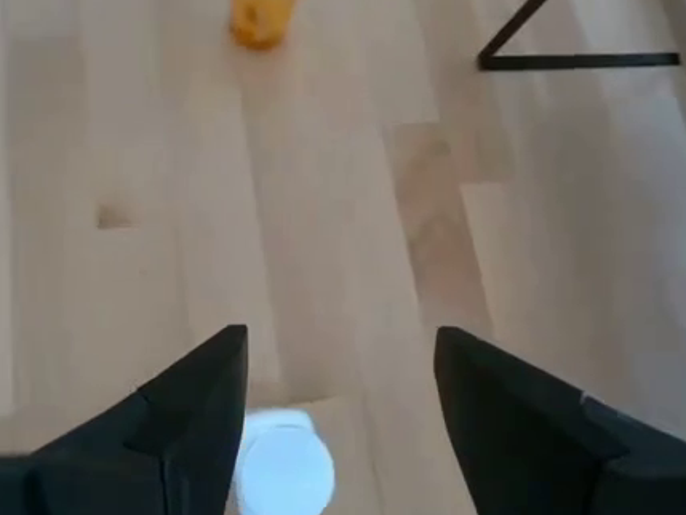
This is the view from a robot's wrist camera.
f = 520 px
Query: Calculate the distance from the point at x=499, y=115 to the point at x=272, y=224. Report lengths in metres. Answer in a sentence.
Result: I get 0.188m.
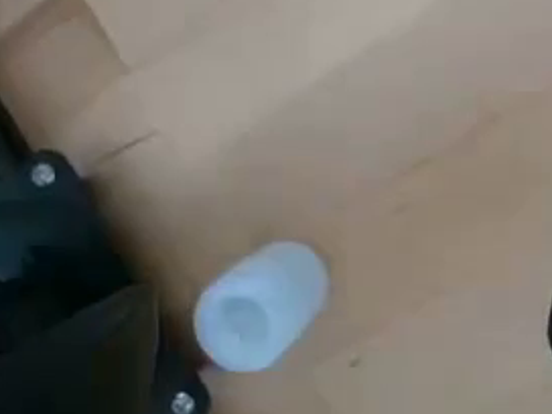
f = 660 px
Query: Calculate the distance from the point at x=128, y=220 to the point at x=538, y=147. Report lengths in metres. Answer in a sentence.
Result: I get 0.168m.
